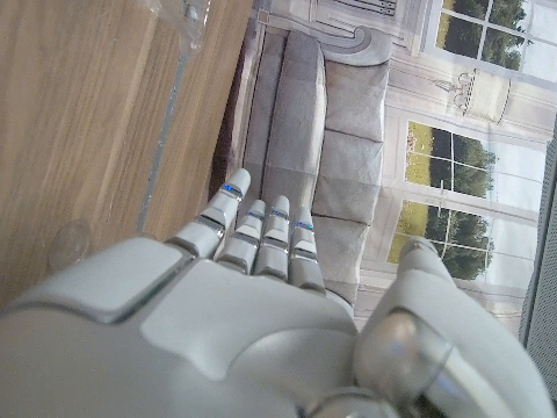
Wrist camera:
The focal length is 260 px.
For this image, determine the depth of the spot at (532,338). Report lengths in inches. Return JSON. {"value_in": 46.1}
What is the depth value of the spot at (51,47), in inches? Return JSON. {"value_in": 7.2}
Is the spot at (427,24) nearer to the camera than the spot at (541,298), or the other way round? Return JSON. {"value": "spot at (427,24)"}
